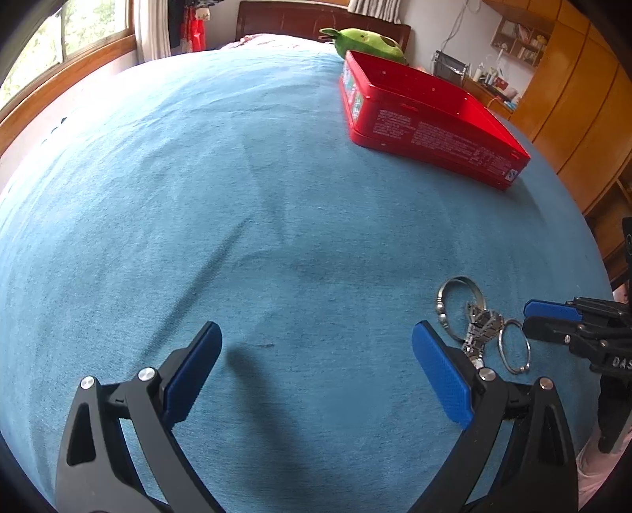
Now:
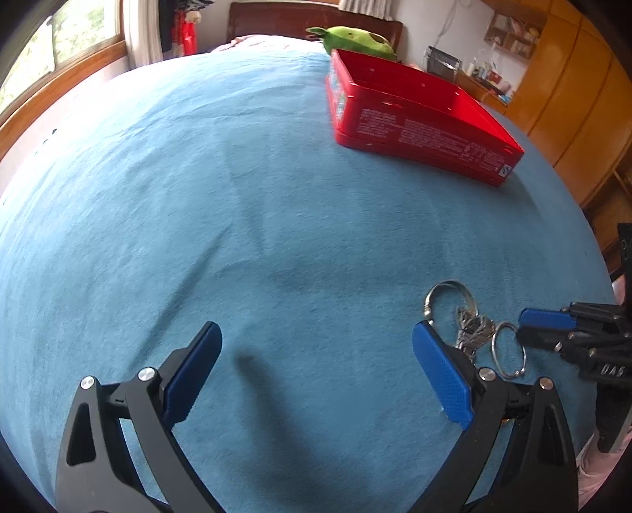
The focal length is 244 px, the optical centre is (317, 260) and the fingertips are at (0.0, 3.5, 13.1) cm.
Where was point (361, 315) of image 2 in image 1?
[378, 306]
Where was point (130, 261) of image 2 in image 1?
[146, 247]
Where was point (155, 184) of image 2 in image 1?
[172, 174]
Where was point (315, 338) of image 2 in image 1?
[334, 328]
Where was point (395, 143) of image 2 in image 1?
[409, 145]
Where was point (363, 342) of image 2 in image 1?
[380, 333]
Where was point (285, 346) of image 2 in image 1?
[305, 335]
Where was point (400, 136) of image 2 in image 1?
[413, 138]
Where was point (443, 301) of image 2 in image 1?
[454, 296]
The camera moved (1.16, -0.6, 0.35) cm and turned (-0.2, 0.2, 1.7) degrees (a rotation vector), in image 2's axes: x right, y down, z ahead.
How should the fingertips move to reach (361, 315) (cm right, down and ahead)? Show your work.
In image 1: (378, 306)
Lens distortion: too large to triangulate
Depth ~ 14.2 cm
Right of the camera = (x - centre x) * depth / focal length = (361 - 317) * 14.2 / 244 = 2.6 cm
Down from the camera = (y - centre y) * depth / focal length = (315 - 260) * 14.2 / 244 = 3.2 cm
Offset = (right, down, depth) - fingertips = (2.6, 3.2, 14.2) - (0.0, 3.5, 13.1) = (2.6, -0.3, 1.1) cm
Between the fingers? maybe
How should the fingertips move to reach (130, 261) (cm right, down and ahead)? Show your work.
In image 1: (146, 247)
Lens distortion: too large to triangulate
Depth ~ 13.1 cm
Right of the camera ~ -12.8 cm
Down from the camera ~ 0.1 cm
Offset = (right, down, depth) - fingertips = (-12.8, 0.1, 13.1) - (0.0, 3.5, 13.1) = (-12.8, -3.4, 0.0) cm
Between the fingers? no
